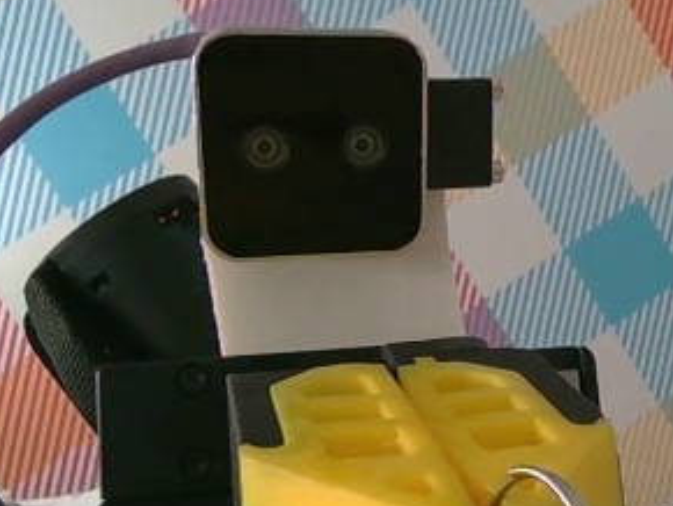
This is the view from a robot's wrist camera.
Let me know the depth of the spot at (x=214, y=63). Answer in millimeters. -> 167
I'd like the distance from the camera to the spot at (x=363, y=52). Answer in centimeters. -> 17.2
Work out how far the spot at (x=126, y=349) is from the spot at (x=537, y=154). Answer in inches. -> 24.9
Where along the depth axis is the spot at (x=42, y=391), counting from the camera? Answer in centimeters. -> 82.2
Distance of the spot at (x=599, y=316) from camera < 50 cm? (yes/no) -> No
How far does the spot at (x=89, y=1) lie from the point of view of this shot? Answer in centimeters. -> 81.9
